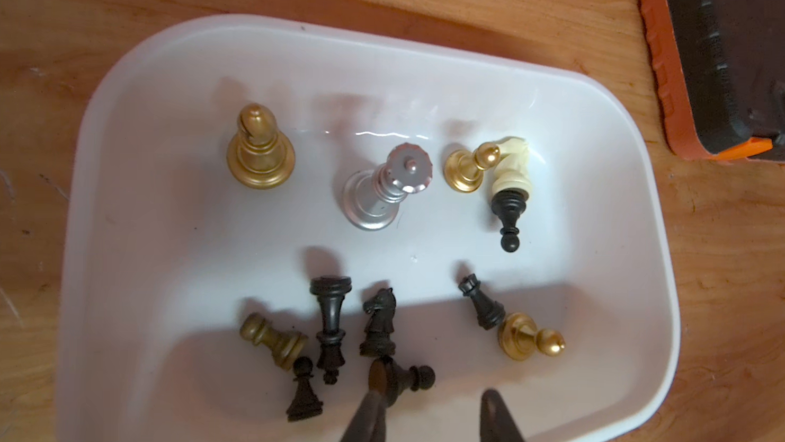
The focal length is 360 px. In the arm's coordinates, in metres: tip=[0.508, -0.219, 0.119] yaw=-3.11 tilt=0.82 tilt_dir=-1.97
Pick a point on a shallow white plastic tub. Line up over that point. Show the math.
Shallow white plastic tub: at (189, 250)
Going straight down, the gripper lands at: (354, 361)
Offset right in the picture: about -0.077 m
Offset up in the picture: about 0.047 m
Picture right, in the arm's axes = (cos(yaw), sin(yaw)) = (cos(-3.11), sin(-3.11)) = (-1.000, -0.032)
Picture up, in the arm's axes = (-sin(yaw), cos(yaw)) = (0.032, -1.000)
Move = offset right * picture right + offset up * picture up = -0.077 * (-1.000, -0.032) + 0.047 * (0.032, -1.000) = (0.079, -0.045) m
Target = tip + move = (0.508, -0.219) + (0.079, -0.045) = (0.587, -0.264) m
Distance to move = sqrt(0.079^2 + (-0.045)^2) = 0.091 m
Already lined up (within 0.02 m)? 0.091 >= 0.02, so no
